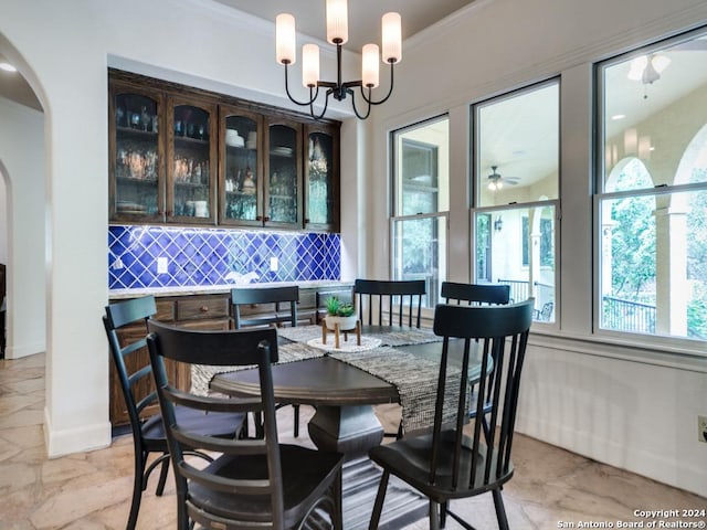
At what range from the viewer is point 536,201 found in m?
2.88

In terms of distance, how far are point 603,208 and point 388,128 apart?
6.97ft

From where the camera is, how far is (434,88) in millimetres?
3492

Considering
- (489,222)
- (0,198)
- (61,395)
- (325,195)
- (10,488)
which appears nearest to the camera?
(10,488)

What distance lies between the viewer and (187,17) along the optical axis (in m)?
3.07

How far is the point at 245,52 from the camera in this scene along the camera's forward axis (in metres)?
3.36

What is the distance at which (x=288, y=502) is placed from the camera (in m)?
1.22

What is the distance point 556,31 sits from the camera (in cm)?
267

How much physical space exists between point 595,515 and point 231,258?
127 inches

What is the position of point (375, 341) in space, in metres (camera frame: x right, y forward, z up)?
(0.11, 2.04, -0.38)

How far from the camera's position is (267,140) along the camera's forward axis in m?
3.79

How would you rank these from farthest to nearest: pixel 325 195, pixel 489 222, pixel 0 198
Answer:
pixel 0 198 > pixel 325 195 > pixel 489 222

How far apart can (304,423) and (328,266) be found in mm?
1820

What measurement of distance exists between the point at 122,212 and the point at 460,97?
273 cm

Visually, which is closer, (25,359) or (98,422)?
(98,422)

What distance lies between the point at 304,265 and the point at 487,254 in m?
1.89

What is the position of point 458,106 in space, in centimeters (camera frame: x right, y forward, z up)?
(84, 330, 126)

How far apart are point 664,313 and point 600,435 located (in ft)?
2.70

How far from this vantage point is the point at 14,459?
2492mm

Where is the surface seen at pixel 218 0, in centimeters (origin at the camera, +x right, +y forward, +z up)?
(-102, 313, 200)

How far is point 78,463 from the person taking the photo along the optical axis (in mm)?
2457

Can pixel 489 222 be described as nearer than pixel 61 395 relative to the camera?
No

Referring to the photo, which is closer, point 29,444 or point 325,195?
point 29,444
